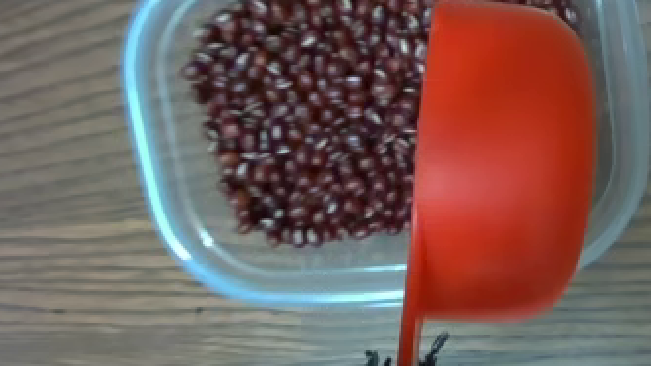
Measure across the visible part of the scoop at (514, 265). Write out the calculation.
Actual size ≈ 2.7 cm
Edge pixels: (410, 256), (573, 270)
Apparent size = √((573 - 410)² + (270 - 256)²) = 164 px
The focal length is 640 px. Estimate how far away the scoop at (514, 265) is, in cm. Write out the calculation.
Depth = focal length × actual size / apparent size = 640 × 2.7 / 164 = 10.5 cm
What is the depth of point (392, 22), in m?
0.213
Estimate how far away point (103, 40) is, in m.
0.281
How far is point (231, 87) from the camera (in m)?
0.222
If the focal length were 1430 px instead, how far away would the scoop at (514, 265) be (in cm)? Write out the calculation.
Depth = focal length × actual size / apparent size = 1430 × 2.7 / 164 = 23.5 cm
